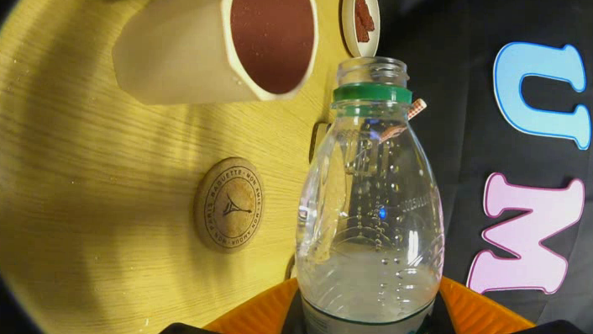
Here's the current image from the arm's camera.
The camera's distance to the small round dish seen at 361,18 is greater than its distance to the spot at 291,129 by 169 millimeters.
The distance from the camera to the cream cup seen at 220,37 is 100 millimeters.
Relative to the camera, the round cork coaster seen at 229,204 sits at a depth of 255 millimeters.
